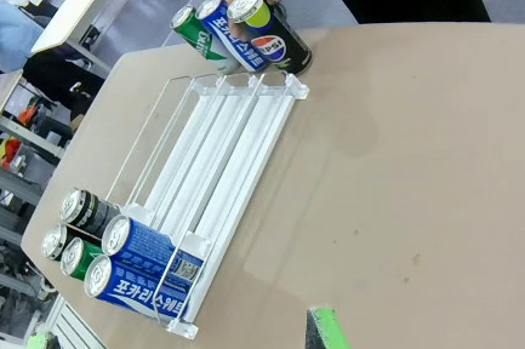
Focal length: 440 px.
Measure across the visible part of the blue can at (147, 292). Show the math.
True size ≈ 13.0 cm
Opposite edges: (86, 272), (183, 304)
Size in pixels = √((183 − 86)² + (304 − 272)²) = 102 px
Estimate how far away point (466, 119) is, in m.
0.420
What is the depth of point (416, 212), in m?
0.423
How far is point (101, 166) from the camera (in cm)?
93.3
